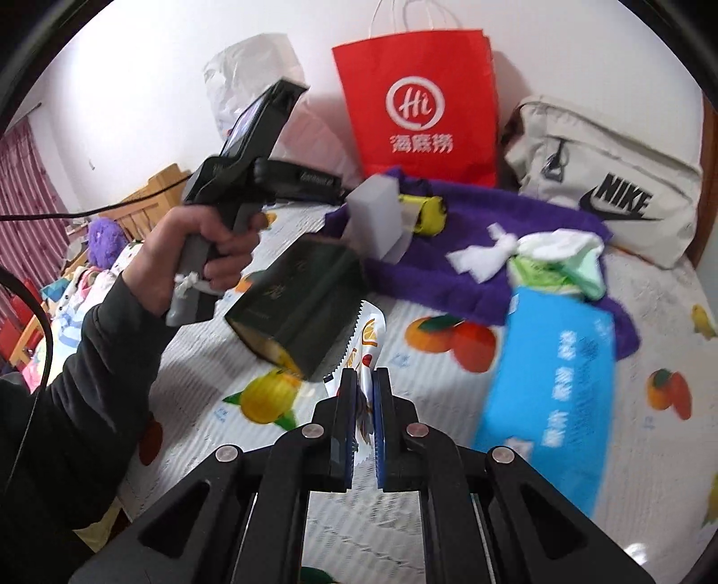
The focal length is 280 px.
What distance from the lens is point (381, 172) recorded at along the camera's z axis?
0.43m

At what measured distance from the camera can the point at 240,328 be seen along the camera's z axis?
215 millimetres

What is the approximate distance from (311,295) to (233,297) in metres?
0.18

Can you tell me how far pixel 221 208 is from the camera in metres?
0.19

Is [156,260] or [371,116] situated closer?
[156,260]

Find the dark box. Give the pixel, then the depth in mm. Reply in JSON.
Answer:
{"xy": [296, 306], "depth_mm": 207}

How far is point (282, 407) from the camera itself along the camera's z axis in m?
0.22

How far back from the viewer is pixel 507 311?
213mm

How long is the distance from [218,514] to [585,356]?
0.20 meters

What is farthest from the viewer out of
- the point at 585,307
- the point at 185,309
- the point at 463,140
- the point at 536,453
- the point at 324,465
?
the point at 463,140

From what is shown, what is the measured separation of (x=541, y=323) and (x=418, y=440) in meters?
0.14

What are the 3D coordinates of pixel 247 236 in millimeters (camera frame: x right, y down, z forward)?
(-99, -58, 214)

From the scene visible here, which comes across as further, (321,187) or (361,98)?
(361,98)

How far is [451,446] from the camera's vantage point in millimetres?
70

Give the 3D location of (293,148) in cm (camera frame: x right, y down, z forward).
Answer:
(-11.1, -24.6, 37.2)

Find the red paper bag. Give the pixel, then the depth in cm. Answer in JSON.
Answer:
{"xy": [421, 103], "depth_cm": 31.2}

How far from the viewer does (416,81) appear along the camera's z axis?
0.941 ft

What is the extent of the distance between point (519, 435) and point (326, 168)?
45.2 cm

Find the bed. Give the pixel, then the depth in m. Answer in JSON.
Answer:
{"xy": [216, 391], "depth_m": 0.237}

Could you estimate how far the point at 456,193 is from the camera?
0.36 metres

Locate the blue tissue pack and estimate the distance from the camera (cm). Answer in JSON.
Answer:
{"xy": [552, 382], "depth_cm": 12.9}
